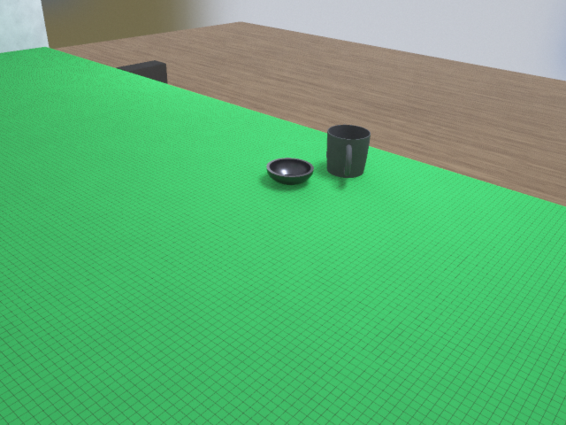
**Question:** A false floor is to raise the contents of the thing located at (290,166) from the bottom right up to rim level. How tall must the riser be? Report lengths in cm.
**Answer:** 2

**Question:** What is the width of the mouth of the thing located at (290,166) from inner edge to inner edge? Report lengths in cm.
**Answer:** 7

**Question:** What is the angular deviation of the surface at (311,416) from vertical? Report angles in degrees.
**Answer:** 90

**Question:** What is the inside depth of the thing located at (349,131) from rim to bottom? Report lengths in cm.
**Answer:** 7

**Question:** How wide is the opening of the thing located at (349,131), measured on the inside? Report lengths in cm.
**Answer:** 7

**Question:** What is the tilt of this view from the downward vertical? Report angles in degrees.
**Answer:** 61

